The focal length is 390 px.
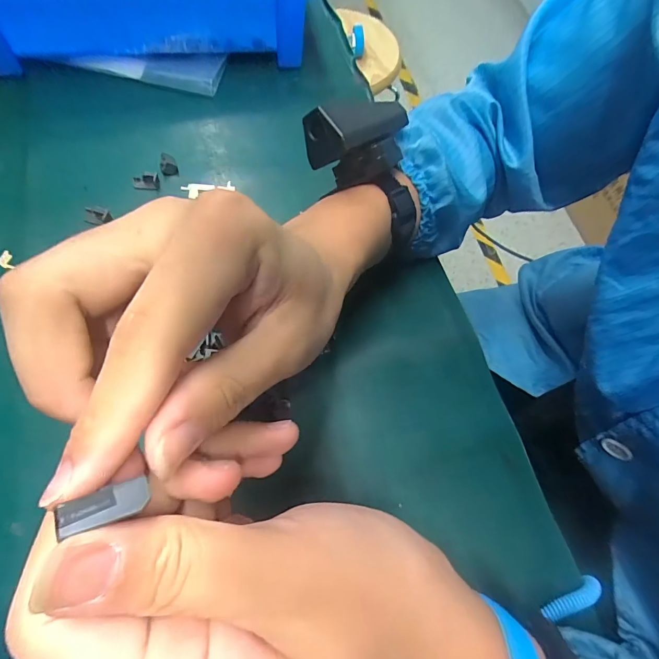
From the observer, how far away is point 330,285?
184 millimetres

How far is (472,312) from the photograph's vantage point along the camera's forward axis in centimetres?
50.0

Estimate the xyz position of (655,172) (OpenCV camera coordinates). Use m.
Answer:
(0.186, -0.090, 0.223)

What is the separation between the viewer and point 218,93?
368mm

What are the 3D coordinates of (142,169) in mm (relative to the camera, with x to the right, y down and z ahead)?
(-156, -134, 326)

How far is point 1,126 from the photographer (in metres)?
0.336

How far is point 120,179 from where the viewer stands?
0.321 meters

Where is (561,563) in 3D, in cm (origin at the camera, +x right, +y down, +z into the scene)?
(14.7, 14.8, 24.7)

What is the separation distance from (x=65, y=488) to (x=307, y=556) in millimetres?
66

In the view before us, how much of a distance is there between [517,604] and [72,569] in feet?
0.821

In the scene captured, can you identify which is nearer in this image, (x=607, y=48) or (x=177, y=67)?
(x=607, y=48)

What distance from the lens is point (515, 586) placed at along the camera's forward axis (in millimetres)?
240

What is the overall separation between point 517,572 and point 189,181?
0.373 m

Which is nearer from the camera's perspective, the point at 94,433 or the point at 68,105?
the point at 94,433

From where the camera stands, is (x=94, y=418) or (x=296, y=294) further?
(x=296, y=294)

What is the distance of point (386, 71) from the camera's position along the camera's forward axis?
2.847 ft

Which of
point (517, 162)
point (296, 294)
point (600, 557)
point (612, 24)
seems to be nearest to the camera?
point (296, 294)

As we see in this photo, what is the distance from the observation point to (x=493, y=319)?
483mm

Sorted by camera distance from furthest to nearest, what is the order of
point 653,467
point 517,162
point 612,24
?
point 517,162 > point 653,467 > point 612,24

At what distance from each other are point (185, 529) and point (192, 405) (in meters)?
0.034

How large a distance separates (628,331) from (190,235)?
27.8 cm

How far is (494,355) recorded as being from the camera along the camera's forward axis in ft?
1.477

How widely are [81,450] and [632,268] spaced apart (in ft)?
1.011
